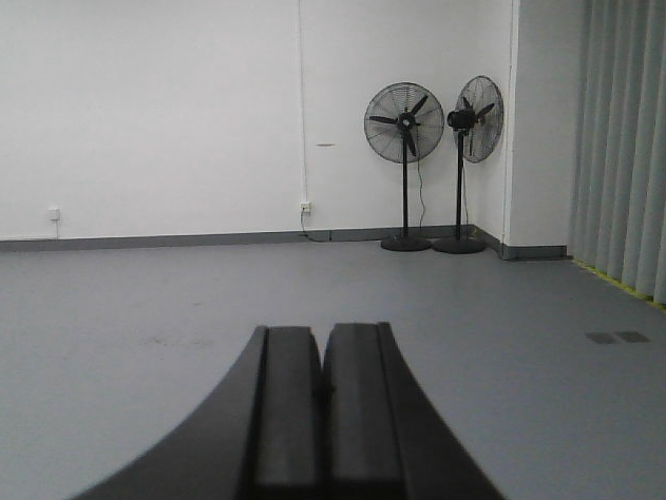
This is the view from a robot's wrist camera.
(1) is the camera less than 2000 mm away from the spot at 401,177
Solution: No.
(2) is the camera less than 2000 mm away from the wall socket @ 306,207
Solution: No.
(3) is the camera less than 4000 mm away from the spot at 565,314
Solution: Yes.
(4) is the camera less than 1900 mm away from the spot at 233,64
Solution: No.
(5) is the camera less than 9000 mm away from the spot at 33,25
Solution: Yes.
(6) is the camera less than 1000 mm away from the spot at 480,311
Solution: No.
